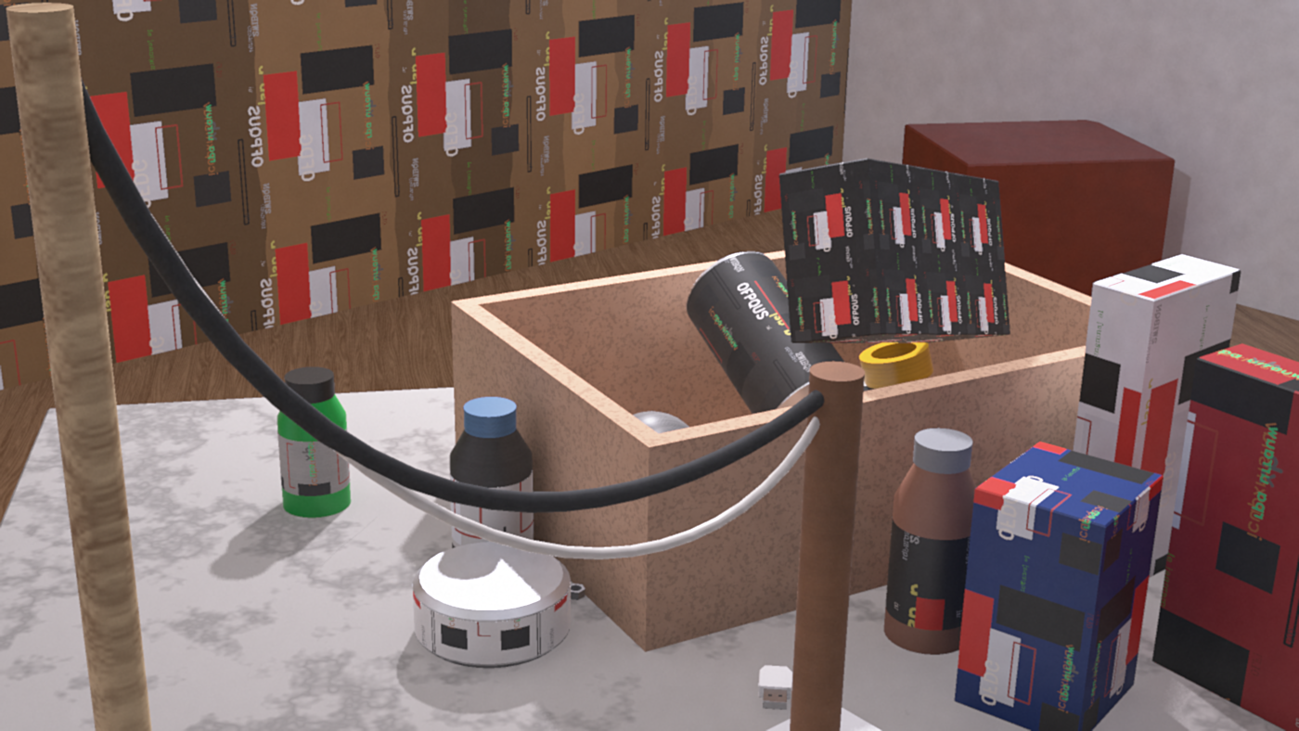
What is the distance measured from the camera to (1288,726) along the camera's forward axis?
2.631 feet

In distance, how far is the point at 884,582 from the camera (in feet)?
3.076

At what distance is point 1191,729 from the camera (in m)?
0.804

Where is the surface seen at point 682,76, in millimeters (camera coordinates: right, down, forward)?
(83, -731, 4078)

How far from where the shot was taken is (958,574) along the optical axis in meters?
0.852

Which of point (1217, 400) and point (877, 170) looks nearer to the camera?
point (1217, 400)

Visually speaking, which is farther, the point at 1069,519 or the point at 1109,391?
the point at 1109,391

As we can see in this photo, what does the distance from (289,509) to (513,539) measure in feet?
1.598

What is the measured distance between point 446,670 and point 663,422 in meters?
0.221

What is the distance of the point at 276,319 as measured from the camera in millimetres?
3488

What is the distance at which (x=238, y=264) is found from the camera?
338.9cm

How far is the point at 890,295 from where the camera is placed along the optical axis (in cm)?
95.1

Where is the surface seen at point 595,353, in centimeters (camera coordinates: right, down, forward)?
(-3.7, -0.8, 108.5)

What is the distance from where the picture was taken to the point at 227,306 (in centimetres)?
339.9

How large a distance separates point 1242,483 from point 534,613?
36.2cm

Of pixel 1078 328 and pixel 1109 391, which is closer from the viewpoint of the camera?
pixel 1109 391

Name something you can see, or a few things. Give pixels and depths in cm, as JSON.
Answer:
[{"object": "bottle", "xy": [308, 459], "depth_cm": 99.4}, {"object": "box", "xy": [1056, 588], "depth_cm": 76.9}]

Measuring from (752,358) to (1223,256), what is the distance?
3042 millimetres
